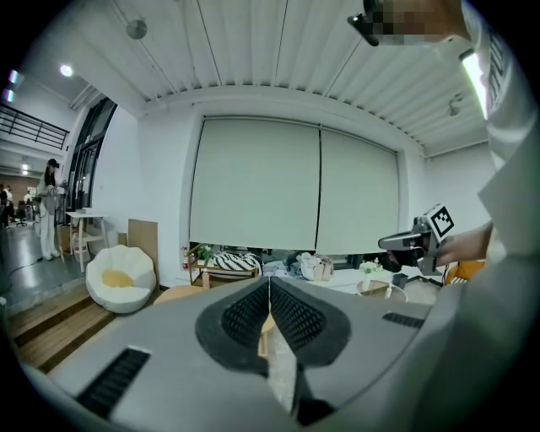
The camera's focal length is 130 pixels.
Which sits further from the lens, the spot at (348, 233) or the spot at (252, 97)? The spot at (348, 233)
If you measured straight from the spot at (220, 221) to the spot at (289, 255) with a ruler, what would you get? 127 centimeters
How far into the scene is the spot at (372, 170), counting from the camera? 179 centimeters
